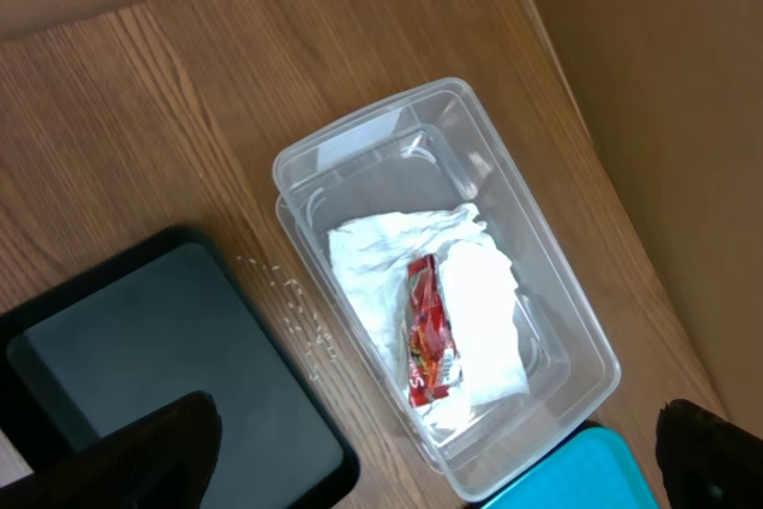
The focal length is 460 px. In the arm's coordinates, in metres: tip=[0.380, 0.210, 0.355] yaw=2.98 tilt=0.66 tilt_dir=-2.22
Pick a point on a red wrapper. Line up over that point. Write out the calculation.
Red wrapper: at (434, 362)
Spot straight below the gripper: (306, 332)
Error right in the picture ≈ 0.107 m
Error up in the picture ≈ -0.024 m
Picture right, in the arm's axes = (cos(yaw), sin(yaw)) = (cos(2.98), sin(2.98)) = (-0.987, 0.161)
Picture up, in the arm's axes = (-sin(yaw), cos(yaw)) = (-0.161, -0.987)
Move = error right · picture right + error up · picture up = 0.107 · (-0.987, 0.161) + (-0.024) · (-0.161, -0.987) = (-0.102, 0.041) m
New position = tip + move = (0.380, 0.210) + (-0.102, 0.041) = (0.278, 0.251) m
Distance to move = √((-0.102)² + 0.041²) = 0.110 m
Lined up before the move (within 0.02 m)? 0.110 ≥ 0.02, so no
